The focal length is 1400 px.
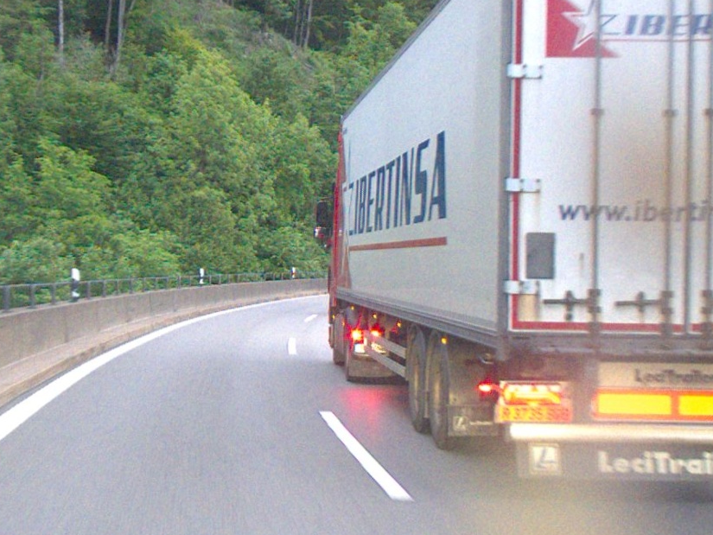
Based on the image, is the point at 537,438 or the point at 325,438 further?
the point at 325,438

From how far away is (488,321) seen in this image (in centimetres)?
1058

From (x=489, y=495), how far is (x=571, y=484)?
84 centimetres

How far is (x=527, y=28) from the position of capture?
30.1 ft

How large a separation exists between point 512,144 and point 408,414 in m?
6.97

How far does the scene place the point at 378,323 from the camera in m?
17.9

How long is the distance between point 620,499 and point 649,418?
0.70 m

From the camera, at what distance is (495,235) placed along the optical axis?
914 cm

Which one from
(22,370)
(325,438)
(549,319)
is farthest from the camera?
(22,370)

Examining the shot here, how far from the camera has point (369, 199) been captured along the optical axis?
18.5 m

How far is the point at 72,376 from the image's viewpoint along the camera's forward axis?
19.9m

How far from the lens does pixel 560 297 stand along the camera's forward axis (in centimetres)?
903

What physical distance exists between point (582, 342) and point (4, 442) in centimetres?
553

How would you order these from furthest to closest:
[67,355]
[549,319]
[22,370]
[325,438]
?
[67,355], [22,370], [325,438], [549,319]

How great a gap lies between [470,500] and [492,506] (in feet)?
0.50

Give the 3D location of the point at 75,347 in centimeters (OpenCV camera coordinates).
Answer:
(-504, 139, 2475)

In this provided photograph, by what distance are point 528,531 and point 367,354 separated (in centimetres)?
1091

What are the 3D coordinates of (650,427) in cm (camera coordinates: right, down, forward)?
(188, 98, 931)

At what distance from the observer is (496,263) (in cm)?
917

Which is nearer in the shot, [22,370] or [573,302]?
[573,302]

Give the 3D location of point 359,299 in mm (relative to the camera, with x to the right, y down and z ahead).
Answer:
(27, 430, 19736)

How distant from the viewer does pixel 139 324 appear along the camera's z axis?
35.5 m

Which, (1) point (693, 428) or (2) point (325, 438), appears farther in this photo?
(2) point (325, 438)
